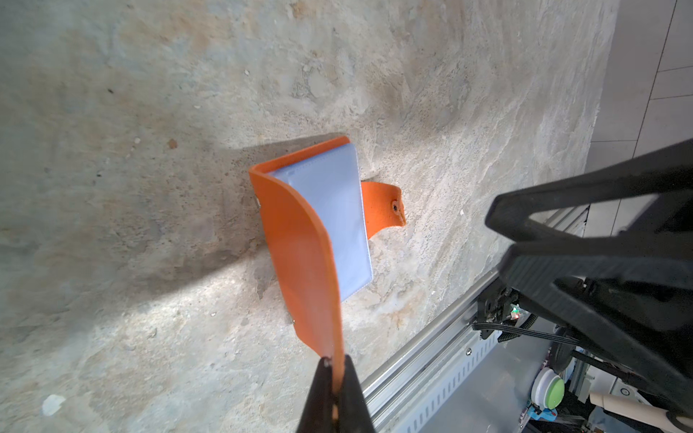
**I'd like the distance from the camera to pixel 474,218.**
The depth is 10.6 inches.

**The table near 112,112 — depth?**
I'd say 3.7 inches.

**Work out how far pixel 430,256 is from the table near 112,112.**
approx 9.5 inches

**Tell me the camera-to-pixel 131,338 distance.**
I'd say 4.6 inches.

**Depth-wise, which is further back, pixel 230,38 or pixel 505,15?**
Pixel 505,15 is the farther one.

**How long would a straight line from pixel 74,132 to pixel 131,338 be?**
roughly 3.4 inches

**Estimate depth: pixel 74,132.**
Close to 3.6 inches.

